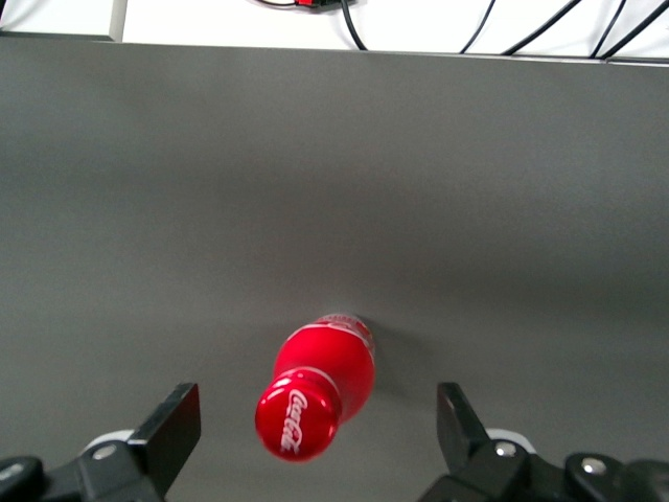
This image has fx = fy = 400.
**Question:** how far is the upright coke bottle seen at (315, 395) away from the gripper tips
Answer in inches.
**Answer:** 0.6 inches

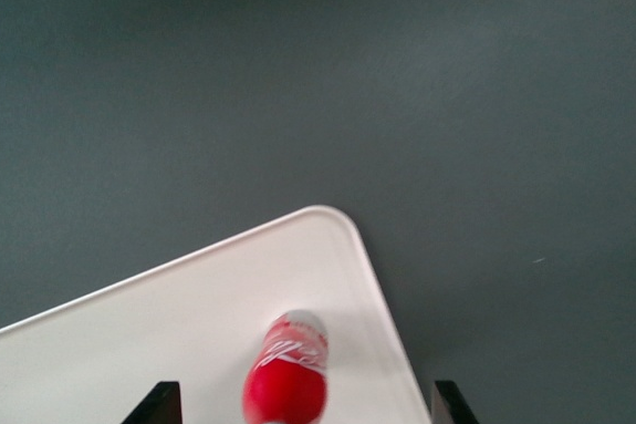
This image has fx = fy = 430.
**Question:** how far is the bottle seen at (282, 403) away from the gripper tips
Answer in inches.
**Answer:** 2.9 inches

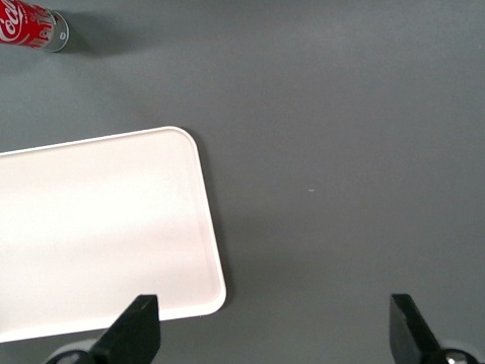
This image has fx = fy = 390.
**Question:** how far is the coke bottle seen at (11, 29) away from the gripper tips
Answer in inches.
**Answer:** 17.0 inches

